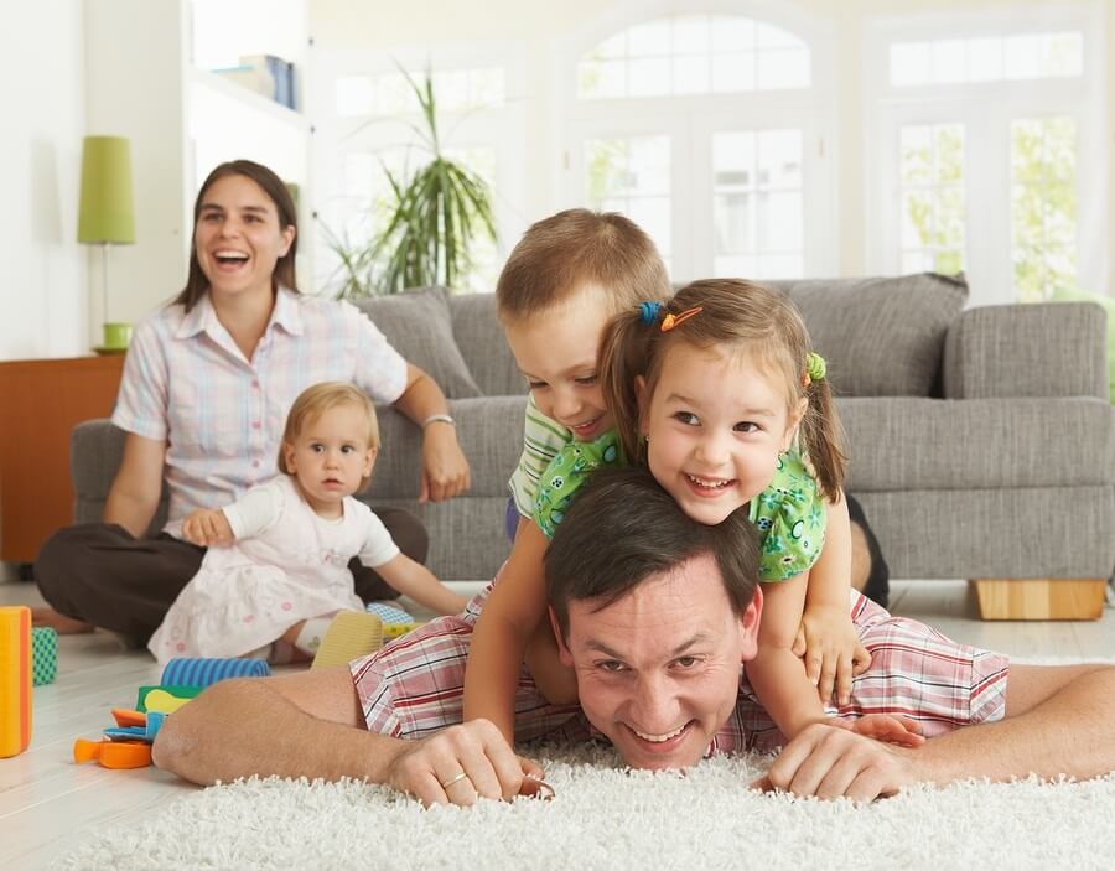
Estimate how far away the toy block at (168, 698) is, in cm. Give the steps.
Endpoints: (138, 691), (198, 695)
True size ≈ 9.0 cm
Apparent size = √((198 − 138)² + (695 − 691)²) = 60 px
Focal length ≈ 1400 px
Distance = focal length × true size / apparent size = 1400 × 9.0 / 60 = 210.0 cm
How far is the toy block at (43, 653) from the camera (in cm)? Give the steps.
Endpoints: (45, 626), (45, 685)
True size ≈ 10.7 cm
Apparent size = 685 − 626 = 59 px
Distance = focal length × true size / apparent size = 1400 × 10.7 / 59 = 253.9 cm
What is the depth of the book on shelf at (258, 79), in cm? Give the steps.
Endpoints: (213, 69), (298, 109)
True size ≈ 41.9 cm
Apparent size = √((298 − 213)² + (109 − 69)²) = 94 px
Distance = focal length × true size / apparent size = 1400 × 41.9 / 94 = 624.0 cm
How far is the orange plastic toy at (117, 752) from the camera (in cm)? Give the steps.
Endpoints: (72, 752), (152, 757)
True size ≈ 10.2 cm
Apparent size = √((152 − 72)² + (757 − 752)²) = 80 px
Distance = focal length × true size / apparent size = 1400 × 10.2 / 80 = 178.5 cm
